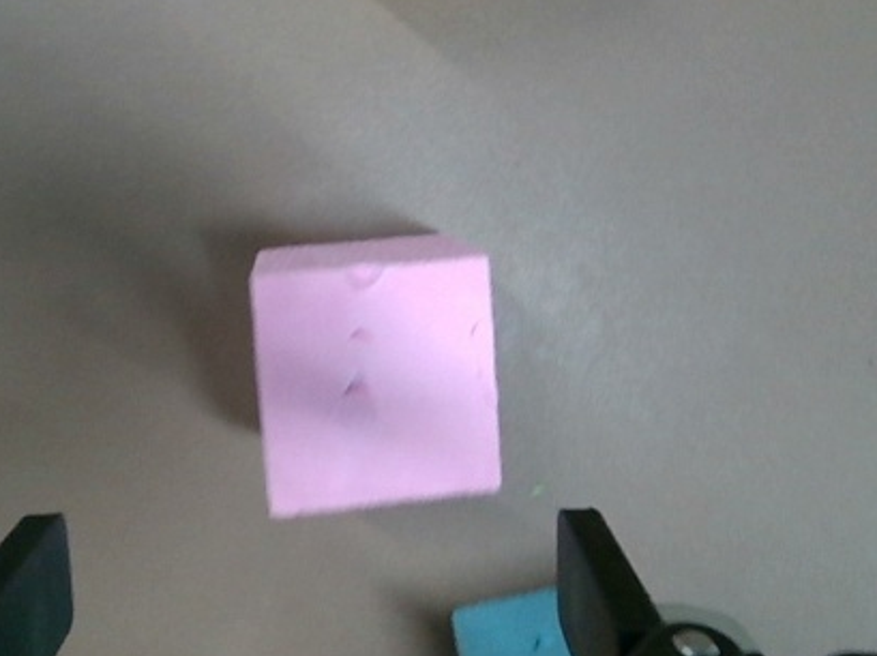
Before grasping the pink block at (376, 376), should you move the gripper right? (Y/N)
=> Y
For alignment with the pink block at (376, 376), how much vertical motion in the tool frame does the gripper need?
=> 14 millimeters up
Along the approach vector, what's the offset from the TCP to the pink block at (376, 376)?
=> 50 millimeters
